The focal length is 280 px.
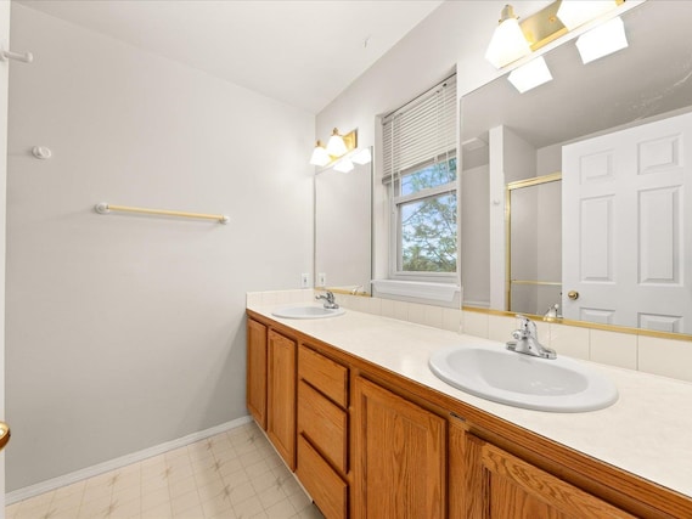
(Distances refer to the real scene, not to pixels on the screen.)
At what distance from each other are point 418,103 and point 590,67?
83cm

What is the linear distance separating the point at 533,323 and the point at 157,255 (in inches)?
80.3

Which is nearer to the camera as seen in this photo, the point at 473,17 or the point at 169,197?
the point at 473,17

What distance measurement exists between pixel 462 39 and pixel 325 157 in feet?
3.87

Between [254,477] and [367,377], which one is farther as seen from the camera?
[254,477]

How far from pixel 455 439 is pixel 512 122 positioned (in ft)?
3.86

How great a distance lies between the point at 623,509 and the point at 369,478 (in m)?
0.71

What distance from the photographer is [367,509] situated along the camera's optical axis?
0.94 metres

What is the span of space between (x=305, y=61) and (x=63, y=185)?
155 centimetres

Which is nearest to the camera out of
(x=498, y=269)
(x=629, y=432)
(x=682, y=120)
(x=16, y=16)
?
(x=629, y=432)

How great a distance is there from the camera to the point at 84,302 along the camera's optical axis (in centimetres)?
165

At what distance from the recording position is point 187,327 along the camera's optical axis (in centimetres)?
192

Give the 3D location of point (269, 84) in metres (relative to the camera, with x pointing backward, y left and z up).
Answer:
(-2.11, 0.55, 1.28)

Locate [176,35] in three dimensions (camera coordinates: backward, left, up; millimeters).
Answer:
(-1699, 968, 1297)

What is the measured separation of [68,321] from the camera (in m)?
1.61

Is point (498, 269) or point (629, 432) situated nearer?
point (629, 432)

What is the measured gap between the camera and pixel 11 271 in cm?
149

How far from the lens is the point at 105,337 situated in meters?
1.70

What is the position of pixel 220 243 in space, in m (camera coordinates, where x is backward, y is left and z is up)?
(-2.04, 0.87, 0.11)

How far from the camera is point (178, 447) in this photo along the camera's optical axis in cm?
186

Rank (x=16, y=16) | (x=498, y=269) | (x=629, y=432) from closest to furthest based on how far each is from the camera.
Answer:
1. (x=629, y=432)
2. (x=498, y=269)
3. (x=16, y=16)

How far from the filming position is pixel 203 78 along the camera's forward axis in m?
2.00

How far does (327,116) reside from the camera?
2.33m
